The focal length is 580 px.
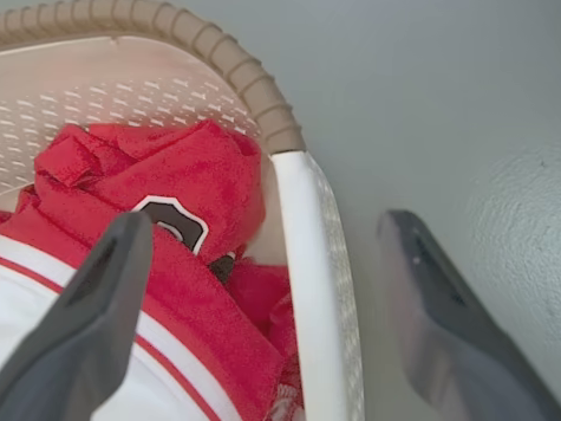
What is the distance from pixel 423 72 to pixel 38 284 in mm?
211

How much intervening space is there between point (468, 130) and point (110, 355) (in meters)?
0.233

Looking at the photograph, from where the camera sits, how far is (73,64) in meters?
0.209

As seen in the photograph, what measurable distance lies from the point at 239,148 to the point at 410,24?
0.370 feet

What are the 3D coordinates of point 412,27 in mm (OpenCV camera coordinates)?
(67, -92, 291)

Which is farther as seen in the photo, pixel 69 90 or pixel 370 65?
pixel 370 65

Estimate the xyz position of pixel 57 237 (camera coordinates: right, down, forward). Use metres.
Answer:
(-0.104, 0.013, 0.265)

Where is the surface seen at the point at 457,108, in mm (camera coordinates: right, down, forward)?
(85, -49, 281)

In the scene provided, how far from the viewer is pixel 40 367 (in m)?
0.073

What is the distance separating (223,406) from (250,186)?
0.308 feet

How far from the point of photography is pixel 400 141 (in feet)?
0.945

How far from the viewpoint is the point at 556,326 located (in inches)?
10.41

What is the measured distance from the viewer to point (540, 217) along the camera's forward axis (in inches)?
10.56

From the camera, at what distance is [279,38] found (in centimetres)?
31.3

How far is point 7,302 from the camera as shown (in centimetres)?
26.8

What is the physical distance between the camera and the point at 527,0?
0.275m

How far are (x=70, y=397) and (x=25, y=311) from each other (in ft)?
0.709

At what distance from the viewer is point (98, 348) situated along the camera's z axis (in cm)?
8.2

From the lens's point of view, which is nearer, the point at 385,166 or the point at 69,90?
the point at 69,90

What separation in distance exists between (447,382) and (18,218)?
0.783ft
